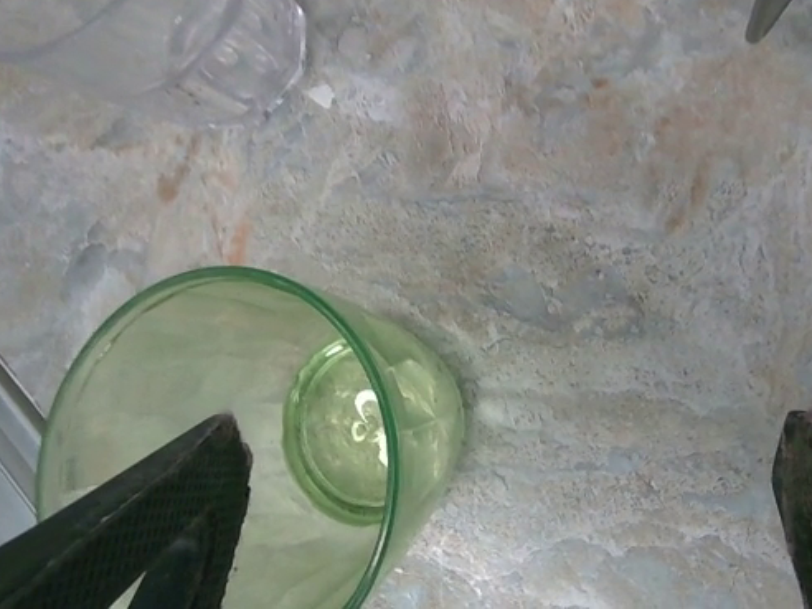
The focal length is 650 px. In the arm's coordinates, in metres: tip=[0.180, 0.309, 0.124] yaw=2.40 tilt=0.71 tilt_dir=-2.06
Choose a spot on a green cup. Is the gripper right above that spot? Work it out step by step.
Green cup: pixel (292, 428)
Where the gripper would land: (585, 402)
Offset right in the image ≈ -0.099 m
Offset up in the image ≈ -0.009 m
Image right, in the arm's axes = (cos(yaw), sin(yaw)) = (cos(2.40), sin(2.40)) = (-0.737, 0.675)
Image up, in the arm's axes = (-sin(yaw), cos(yaw)) = (-0.675, -0.737)
Move = offset right × image right + offset up × image up = -0.099 × (-0.737, 0.675) + (-0.009) × (-0.675, -0.737) = (0.079, -0.060) m
Goal = tip + move = (0.180, 0.309) + (0.079, -0.060) = (0.259, 0.249) m
Length of the move = √(0.079² + (-0.060)²) = 0.099 m
Lined up (within 0.02 m)? 0.099 ≥ 0.02, so no
